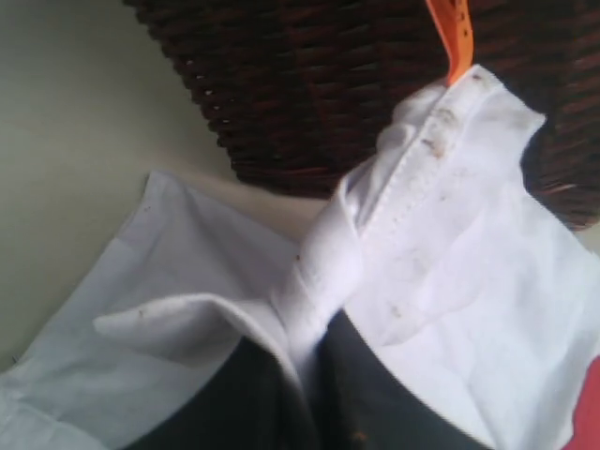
[INFO] measured depth of pixel 180,114: 47.5cm.
[INFO] lens-to-pixel 72,247 distance: 39.9cm.
[INFO] pixel 317,71 observed depth: 24.9cm.
[INFO] camera depth of pixel 268,424: 6.7cm.
[INFO] range to pixel 379,198: 11.7cm.
[INFO] viewer distance to pixel 159,79: 52.2cm.
[INFO] estimated 3D distance, pixel 268,424 to pixel 72,247: 38.2cm.
